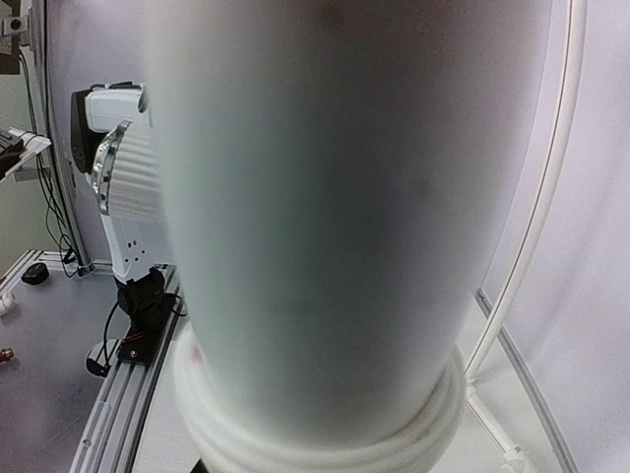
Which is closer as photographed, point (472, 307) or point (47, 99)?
point (47, 99)

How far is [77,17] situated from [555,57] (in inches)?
39.65

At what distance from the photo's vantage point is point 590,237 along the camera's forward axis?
0.473m

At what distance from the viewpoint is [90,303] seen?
2.207 ft

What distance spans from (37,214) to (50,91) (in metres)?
0.460

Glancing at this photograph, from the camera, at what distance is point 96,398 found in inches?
18.64

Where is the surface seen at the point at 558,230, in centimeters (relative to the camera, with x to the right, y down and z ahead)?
(51.6, -1.5, 56.7)

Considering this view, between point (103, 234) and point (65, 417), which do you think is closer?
point (65, 417)

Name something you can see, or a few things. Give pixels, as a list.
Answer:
- pipe (335,217)

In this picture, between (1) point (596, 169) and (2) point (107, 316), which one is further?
(2) point (107, 316)

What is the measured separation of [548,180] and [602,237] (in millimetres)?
261

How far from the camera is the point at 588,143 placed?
472 mm

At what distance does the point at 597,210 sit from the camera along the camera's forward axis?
45.7 cm

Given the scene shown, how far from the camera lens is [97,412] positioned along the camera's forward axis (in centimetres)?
45.1

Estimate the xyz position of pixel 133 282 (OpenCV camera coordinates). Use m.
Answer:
(-0.306, 0.079, 0.541)

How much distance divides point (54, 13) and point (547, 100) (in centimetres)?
107.7

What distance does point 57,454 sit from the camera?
0.363 meters

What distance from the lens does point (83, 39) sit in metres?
0.505
